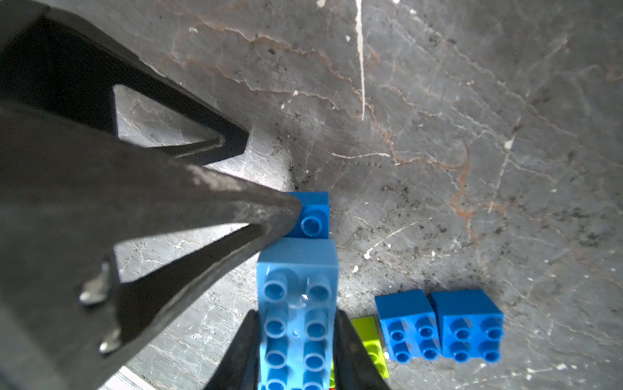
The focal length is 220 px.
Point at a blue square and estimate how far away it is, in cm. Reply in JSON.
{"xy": [407, 317], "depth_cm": 13.2}
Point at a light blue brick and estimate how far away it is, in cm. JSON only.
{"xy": [297, 264], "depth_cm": 8.5}
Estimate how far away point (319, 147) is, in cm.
12.5
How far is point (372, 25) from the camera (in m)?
0.105
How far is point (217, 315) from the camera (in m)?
0.173
